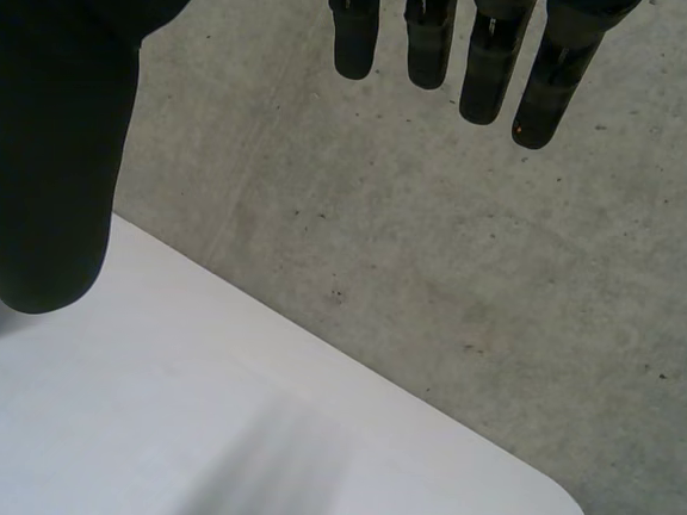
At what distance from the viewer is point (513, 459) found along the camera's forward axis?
683 mm

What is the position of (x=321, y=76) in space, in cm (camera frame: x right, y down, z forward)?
(-3.1, -25.3, 65.3)

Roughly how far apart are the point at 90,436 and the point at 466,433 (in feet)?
1.673

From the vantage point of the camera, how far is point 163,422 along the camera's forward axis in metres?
0.417

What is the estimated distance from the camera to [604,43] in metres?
0.571

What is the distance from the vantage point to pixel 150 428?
1.325 feet

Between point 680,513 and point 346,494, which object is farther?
point 680,513

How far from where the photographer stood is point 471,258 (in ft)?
2.154

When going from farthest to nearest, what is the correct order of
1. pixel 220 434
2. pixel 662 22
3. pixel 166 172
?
pixel 166 172 > pixel 662 22 > pixel 220 434

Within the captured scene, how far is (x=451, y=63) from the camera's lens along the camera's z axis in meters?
0.610

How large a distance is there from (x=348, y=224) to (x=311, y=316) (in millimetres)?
155

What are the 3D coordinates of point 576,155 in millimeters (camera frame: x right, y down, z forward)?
(299, -131, 603)

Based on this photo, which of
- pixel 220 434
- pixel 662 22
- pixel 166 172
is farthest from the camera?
pixel 166 172

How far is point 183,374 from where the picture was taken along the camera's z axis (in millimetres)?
487

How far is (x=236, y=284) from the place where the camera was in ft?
2.439

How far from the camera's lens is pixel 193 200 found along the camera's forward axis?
2.404 feet

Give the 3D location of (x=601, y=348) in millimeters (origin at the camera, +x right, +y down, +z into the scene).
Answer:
(351, 124, 642)

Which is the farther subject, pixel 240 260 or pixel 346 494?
pixel 240 260

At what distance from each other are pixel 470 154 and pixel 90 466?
0.545 meters

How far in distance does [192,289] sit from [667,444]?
68.9cm

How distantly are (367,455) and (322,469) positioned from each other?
0.250 ft

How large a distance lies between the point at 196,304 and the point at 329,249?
8.07 inches
